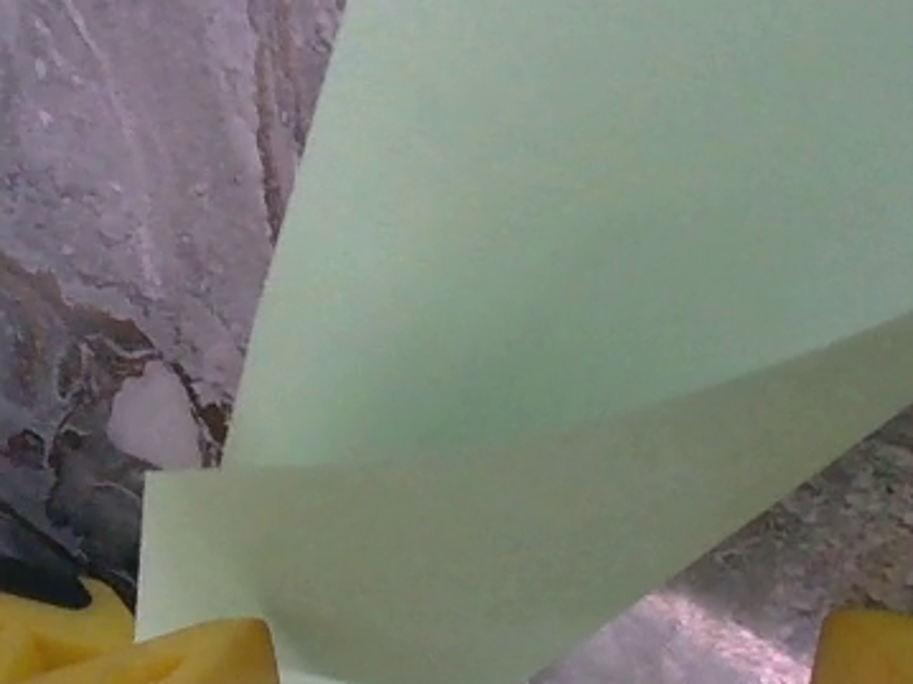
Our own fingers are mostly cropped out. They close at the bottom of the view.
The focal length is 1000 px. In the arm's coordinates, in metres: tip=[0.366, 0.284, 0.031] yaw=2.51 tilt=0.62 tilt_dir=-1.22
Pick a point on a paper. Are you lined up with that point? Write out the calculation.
Paper: at (733, 113)
Going straight down, the gripper lands at: (614, 610)
Error right in the picture ≈ 0.014 m
Error up in the picture ≈ 0.051 m
Picture right, in the arm's axes = (cos(yaw), sin(yaw)) = (cos(2.51), sin(2.51)) = (-0.807, 0.590)
Picture up, in the arm's axes = (-sin(yaw), cos(yaw)) = (-0.590, -0.807)
Move = error right × picture right + error up × picture up = 0.014 × (-0.807, 0.590) + 0.051 × (-0.590, -0.807) = (-0.041, -0.033) m
New position = tip + move = (0.366, 0.284) + (-0.041, -0.033) = (0.325, 0.251) m
Distance to move = √((-0.041)² + (-0.033)²) = 0.053 m
Lined up (within 0.02 m)? 0.053 ≥ 0.02, so no
